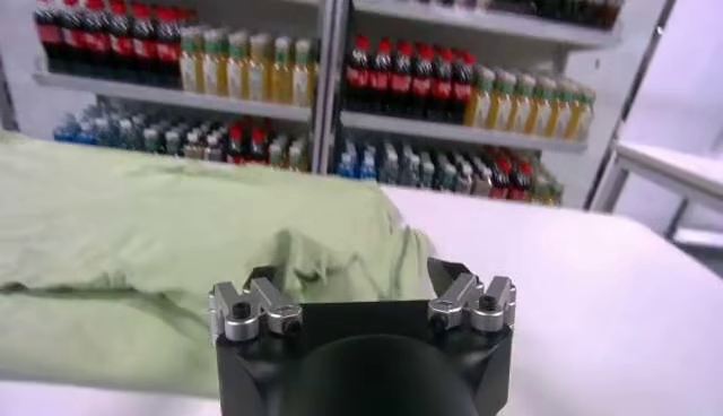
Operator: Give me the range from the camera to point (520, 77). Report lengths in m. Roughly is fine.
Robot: Approximately 1.2 m
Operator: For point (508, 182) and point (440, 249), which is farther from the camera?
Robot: Point (508, 182)
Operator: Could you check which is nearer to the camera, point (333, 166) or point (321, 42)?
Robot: Point (321, 42)
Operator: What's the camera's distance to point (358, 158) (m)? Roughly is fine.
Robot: Approximately 1.4 m
